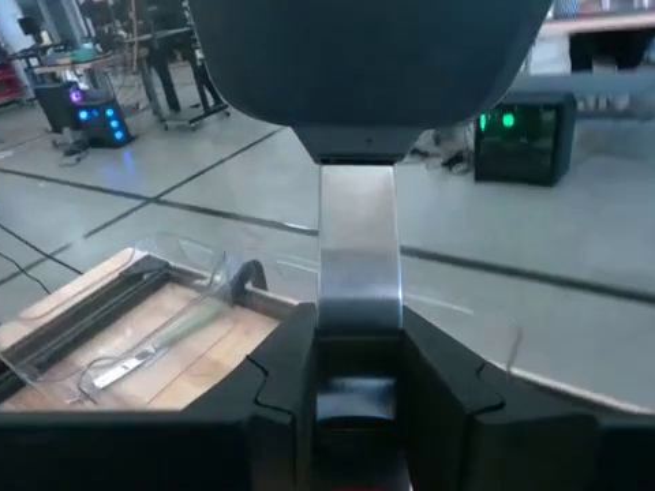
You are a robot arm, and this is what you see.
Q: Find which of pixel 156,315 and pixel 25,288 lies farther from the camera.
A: pixel 25,288
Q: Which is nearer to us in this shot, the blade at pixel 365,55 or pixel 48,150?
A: the blade at pixel 365,55
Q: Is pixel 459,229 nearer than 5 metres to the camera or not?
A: yes
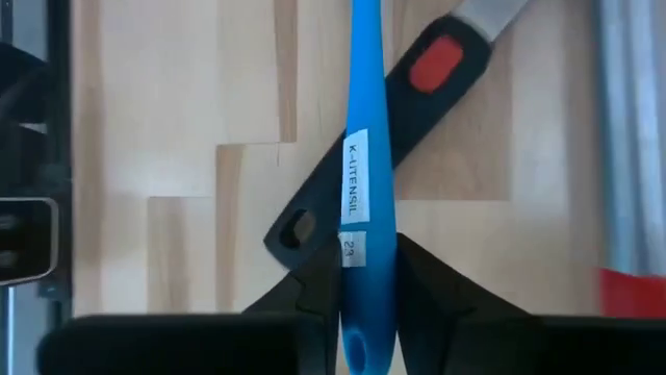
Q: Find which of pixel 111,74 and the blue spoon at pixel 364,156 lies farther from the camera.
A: pixel 111,74
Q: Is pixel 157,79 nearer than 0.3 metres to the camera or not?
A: yes
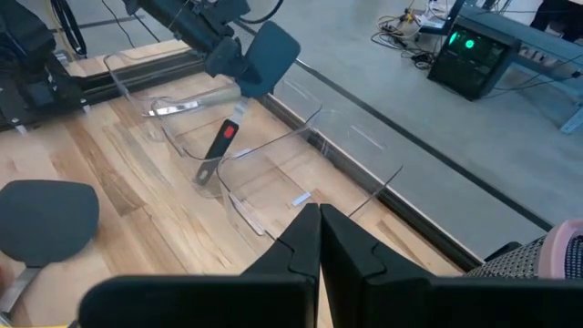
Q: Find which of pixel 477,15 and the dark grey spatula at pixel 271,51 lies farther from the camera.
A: pixel 477,15
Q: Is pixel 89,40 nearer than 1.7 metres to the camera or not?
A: no
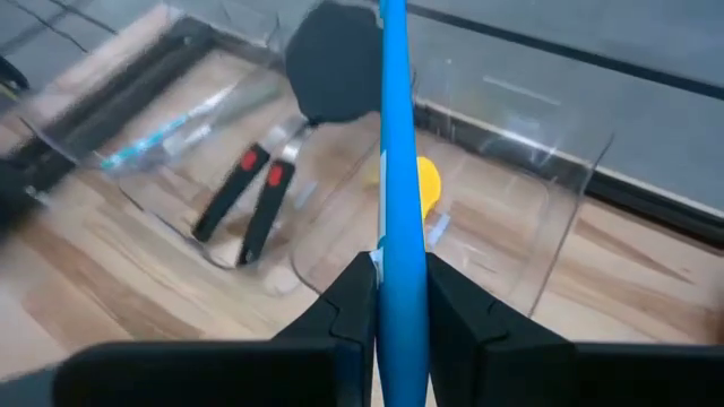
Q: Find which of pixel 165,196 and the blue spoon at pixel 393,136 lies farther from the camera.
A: pixel 165,196
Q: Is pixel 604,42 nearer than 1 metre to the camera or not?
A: no
